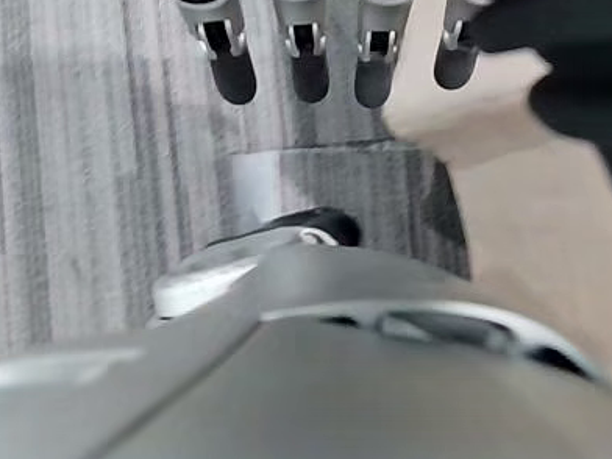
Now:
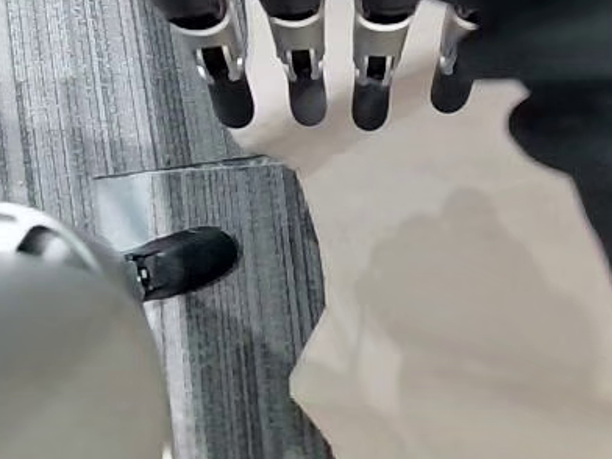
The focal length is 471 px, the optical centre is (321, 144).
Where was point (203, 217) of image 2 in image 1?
[327, 198]
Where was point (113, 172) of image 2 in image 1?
[247, 148]
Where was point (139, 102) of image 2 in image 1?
[270, 82]
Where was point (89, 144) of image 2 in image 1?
[226, 120]
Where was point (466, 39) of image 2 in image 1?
on the gripper
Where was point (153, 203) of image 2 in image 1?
[282, 180]
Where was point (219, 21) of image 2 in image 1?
on the gripper
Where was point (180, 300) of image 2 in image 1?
hidden
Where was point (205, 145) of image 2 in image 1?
[330, 127]
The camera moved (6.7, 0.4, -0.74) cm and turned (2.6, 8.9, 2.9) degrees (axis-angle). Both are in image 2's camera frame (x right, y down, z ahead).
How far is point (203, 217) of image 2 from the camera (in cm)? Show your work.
Same point in image 1: (327, 198)
Lens distortion: small
Without the rotation = (327, 198) rotated by (-2.6, -8.9, -2.9) degrees = (257, 222)
Shift in x = 257 - 203 = 54 px
Pixels from centre = 257 - 321 = -64 px
Depth = (focal length * move right - pixels from centre * move ahead) / shift = (471 * 6.7 - (-64) * (-0.74)) / 54 = (3155.7 - 47.36) / 54 = 3108.34 / 54 = 57.6 cm
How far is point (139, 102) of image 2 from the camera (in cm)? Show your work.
Same point in image 1: (270, 82)
Lens distortion: small
Without the rotation = (270, 82) rotated by (-2.6, -8.9, -2.9) degrees = (192, 107)
Shift in x = 192 - 139 = 53 px
Pixels from centre = 192 - 321 = -129 px
Depth = (focal length * move right - pixels from centre * move ahead) / shift = (471 * 6.7 - (-129) * (-0.74)) / 53 = (3155.7 - 95.46) / 53 = 3060.24 / 53 = 57.7 cm
